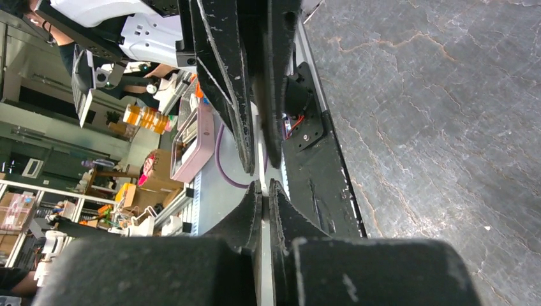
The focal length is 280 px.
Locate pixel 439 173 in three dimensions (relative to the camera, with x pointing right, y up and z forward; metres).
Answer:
(0.190, -0.023, 0.306)

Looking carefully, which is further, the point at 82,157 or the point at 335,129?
the point at 82,157

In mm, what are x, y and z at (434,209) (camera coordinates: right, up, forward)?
(181, -61, 298)

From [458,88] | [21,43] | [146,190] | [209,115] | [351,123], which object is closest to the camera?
[458,88]

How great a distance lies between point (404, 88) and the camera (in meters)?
0.374

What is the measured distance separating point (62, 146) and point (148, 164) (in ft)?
10.985

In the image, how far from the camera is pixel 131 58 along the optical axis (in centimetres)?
44.4

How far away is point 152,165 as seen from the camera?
2721 millimetres

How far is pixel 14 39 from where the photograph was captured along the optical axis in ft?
14.525

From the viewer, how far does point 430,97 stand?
341 mm

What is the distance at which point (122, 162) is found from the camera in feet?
17.760

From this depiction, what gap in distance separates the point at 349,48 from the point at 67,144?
5.955 metres

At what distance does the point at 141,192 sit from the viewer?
9.642 feet

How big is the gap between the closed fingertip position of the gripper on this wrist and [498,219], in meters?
0.241

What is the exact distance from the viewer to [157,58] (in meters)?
0.433

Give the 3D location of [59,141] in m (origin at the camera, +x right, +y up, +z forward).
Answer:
(-3.814, 0.209, 4.956)

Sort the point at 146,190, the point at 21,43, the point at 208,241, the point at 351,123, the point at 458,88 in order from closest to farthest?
the point at 208,241 < the point at 458,88 < the point at 351,123 < the point at 146,190 < the point at 21,43

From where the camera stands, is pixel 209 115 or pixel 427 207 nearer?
pixel 427 207

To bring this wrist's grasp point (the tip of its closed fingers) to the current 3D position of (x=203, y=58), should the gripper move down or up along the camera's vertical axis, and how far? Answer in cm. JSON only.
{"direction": "up", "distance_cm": 7.6}

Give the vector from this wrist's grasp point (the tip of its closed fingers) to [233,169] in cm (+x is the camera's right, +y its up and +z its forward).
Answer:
(-8.6, -2.4, 53.4)

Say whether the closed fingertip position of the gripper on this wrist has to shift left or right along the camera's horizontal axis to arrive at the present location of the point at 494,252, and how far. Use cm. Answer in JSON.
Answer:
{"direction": "right", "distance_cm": 20.6}

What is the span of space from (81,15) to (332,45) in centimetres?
40.7

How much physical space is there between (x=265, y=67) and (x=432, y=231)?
26.2cm

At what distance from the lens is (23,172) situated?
15.368 feet

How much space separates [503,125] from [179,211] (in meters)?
0.808

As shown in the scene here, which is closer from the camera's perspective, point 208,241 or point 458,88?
point 208,241

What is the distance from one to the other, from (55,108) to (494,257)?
6232mm
